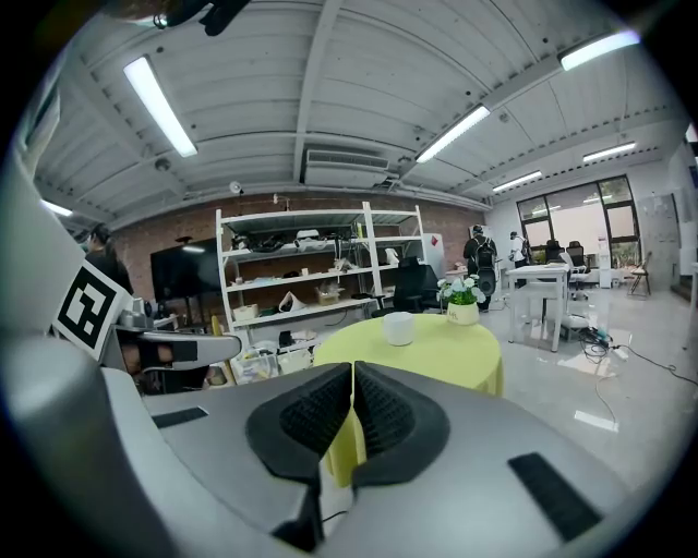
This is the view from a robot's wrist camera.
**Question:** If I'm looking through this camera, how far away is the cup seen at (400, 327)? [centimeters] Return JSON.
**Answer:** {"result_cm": 52.4}

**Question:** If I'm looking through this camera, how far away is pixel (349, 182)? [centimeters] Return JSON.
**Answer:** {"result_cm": 282.4}

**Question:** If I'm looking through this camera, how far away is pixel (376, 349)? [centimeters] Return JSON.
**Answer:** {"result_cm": 54.7}

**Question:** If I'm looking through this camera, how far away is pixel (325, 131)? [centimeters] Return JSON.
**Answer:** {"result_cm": 187.7}

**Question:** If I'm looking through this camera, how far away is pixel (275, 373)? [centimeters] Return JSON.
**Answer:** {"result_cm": 167.2}

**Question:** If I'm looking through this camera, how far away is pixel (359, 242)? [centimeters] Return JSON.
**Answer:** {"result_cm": 240.1}

